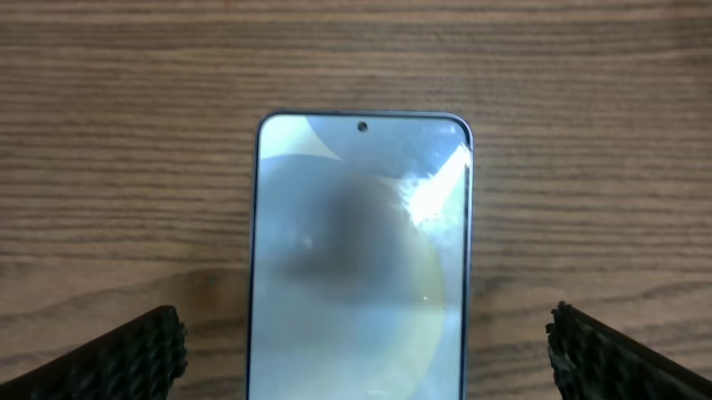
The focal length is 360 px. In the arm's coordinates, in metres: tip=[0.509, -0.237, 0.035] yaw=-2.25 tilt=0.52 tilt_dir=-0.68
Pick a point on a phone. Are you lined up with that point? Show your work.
Phone: at (359, 240)
Going straight down, the gripper lands at: (353, 306)
Gap right in the image ≈ 0.002 m
Gap up in the image ≈ 0.021 m
Image right, in the arm's axes = (cos(yaw), sin(yaw)) = (cos(-2.25), sin(-2.25)) = (-0.628, -0.778)
Image up, in the arm's axes = (-sin(yaw), cos(yaw)) = (0.778, -0.628)
Move = gap right · image right + gap up · image up = 0.002 · (-0.628, -0.778) + 0.021 · (0.778, -0.628) = (0.015, -0.015) m
Goal = tip + move = (0.509, -0.237) + (0.015, -0.015) = (0.524, -0.252) m
Distance to move = √(0.015² + (-0.015)²) = 0.021 m
Lined up (within 0.02 m)? 0.021 ≥ 0.02, so no
